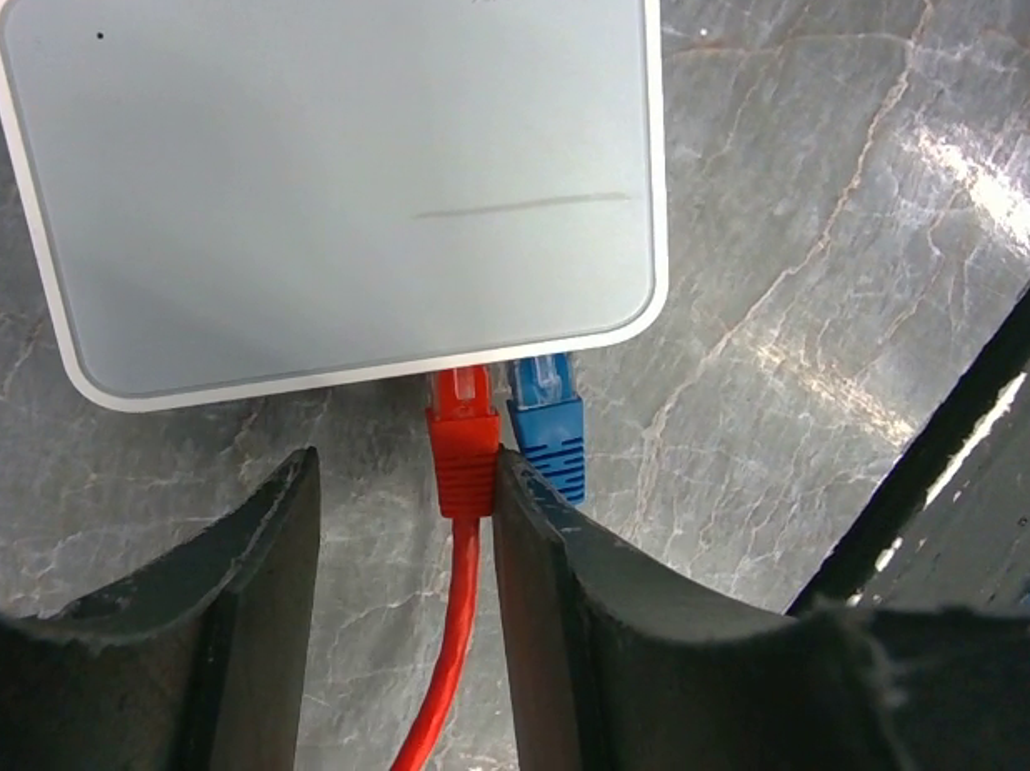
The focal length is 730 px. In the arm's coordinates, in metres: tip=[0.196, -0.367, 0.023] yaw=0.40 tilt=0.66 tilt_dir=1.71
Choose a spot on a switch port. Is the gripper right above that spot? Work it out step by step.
Switch port: pixel (459, 358)
Spot straight below the gripper: (395, 441)
Error right in the image ~ 0.006 m
Error up in the image ~ 0.026 m
Image right, in the arm's axes = (cos(yaw), sin(yaw)) = (cos(0.40), sin(0.40)) = (0.921, 0.389)
Image up, in the arm's axes = (-sin(yaw), cos(yaw)) = (-0.389, 0.921)
Move = error right * image right + error up * image up = 0.006 * (0.921, 0.389) + 0.026 * (-0.389, 0.921) = (-0.005, 0.026) m
Goal = tip + move = (0.196, -0.367) + (-0.005, 0.026) = (0.191, -0.341) m
Distance to move = sqrt((-0.005)**2 + 0.026**2) = 0.026 m
Lined up (within 0.02 m)? 0.026 >= 0.02, so no
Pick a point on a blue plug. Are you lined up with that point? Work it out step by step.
Blue plug: pixel (547, 425)
Spot straight below the gripper: (395, 441)
Error right in the image ~ 0.027 m
Error up in the image ~ 0.009 m
Image right, in the arm's axes = (cos(yaw), sin(yaw)) = (cos(0.40), sin(0.40)) = (0.921, 0.389)
Image up, in the arm's axes = (-sin(yaw), cos(yaw)) = (-0.389, 0.921)
Move = error right * image right + error up * image up = 0.027 * (0.921, 0.389) + 0.009 * (-0.389, 0.921) = (0.021, 0.019) m
Goal = tip + move = (0.196, -0.367) + (0.021, 0.019) = (0.217, -0.348) m
Distance to move = sqrt(0.021**2 + 0.019**2) = 0.028 m
Lined up (within 0.02 m)? 0.028 >= 0.02, so no
